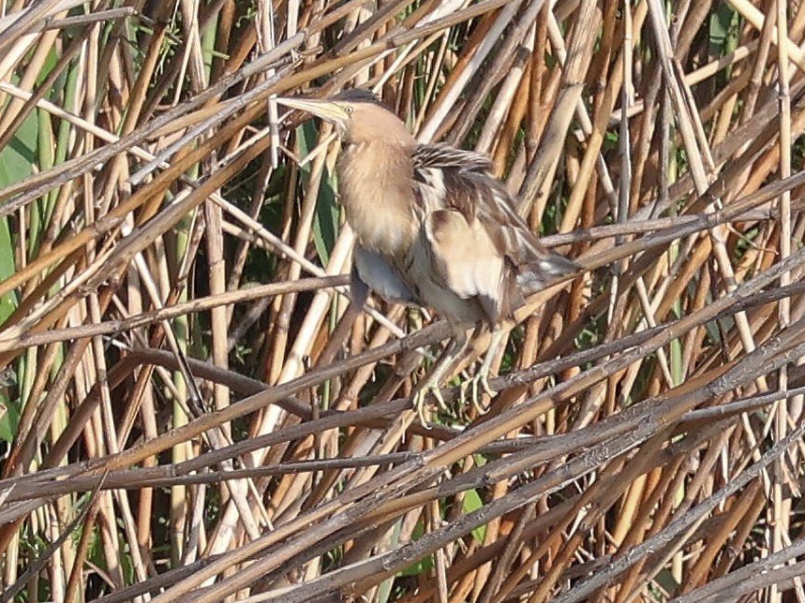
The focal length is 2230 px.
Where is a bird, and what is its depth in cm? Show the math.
Location: (431, 230)
Endpoints: (333, 97), (502, 347)
Apparent span = sqrt((502 - 333)^2 + (347 - 97)^2) = 302 px
Real span ≈ 19.9 cm
Depth = focal length * real span / apparent span = 2230 * 19.9 / 302 = 146.9 cm
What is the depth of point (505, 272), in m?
1.442
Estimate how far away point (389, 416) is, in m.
1.394
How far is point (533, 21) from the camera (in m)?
1.548
